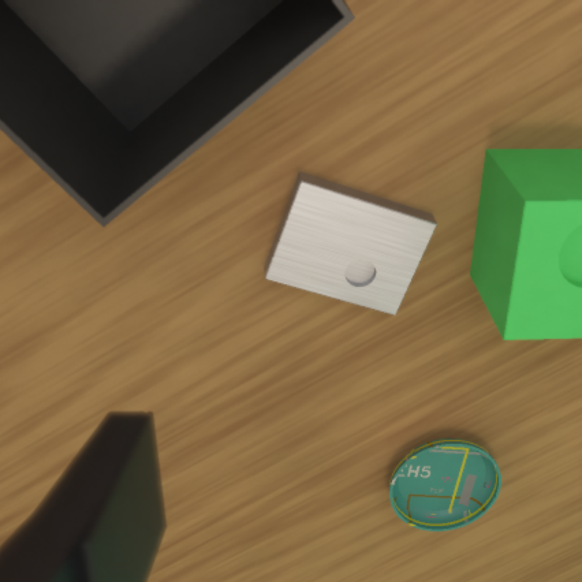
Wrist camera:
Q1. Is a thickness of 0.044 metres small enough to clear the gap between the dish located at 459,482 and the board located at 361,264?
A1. Yes.

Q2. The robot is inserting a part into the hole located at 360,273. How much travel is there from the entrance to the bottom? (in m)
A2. 0.004

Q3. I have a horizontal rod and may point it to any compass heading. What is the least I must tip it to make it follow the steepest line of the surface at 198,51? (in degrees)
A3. 0

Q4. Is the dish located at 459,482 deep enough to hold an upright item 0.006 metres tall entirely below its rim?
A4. Yes.

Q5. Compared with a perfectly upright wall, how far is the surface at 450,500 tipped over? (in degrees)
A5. 89

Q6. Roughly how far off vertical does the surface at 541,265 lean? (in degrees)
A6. 90

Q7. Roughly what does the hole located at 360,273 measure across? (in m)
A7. 0.014

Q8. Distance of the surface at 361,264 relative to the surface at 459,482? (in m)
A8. 0.150

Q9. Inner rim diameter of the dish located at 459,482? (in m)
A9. 0.058

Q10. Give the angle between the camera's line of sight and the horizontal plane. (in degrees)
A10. 62

